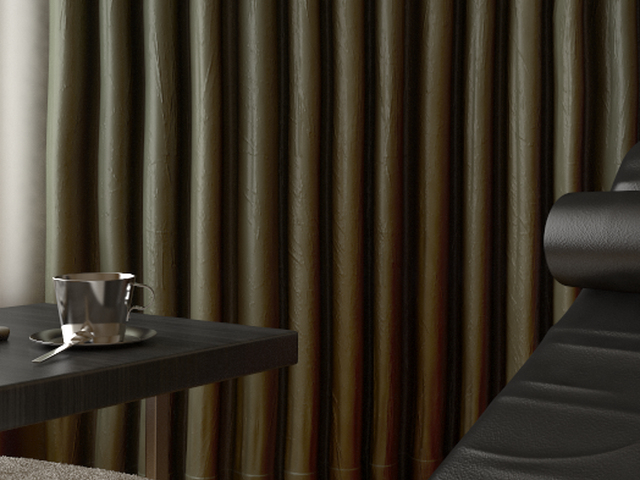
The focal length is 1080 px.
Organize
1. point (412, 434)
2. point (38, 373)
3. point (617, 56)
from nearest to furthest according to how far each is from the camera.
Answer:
point (38, 373) → point (617, 56) → point (412, 434)

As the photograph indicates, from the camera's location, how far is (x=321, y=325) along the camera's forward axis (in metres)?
2.29

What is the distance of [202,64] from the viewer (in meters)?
2.18

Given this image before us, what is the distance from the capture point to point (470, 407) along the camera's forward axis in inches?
91.6

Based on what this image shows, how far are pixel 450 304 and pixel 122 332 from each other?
3.82ft

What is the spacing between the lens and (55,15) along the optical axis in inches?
87.5

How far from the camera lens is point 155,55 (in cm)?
219

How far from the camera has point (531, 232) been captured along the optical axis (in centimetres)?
226

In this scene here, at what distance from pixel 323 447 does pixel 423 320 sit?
34 cm

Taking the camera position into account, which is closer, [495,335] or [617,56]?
[617,56]

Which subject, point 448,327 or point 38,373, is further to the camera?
point 448,327

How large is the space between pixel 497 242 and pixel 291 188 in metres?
0.48

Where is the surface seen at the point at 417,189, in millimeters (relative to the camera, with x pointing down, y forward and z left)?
(-107, 2300, -208)

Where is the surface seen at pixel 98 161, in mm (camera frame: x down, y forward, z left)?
(-164, 2270, 459)

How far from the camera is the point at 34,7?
229cm

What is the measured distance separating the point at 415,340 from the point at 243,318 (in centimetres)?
38

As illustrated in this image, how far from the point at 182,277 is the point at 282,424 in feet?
1.21

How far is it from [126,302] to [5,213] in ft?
3.31

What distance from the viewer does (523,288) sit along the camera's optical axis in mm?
2275

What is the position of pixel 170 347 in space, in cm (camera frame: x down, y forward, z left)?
(13, 130, 18)

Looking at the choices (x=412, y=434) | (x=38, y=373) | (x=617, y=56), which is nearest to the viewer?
(x=38, y=373)

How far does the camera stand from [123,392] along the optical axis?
120cm
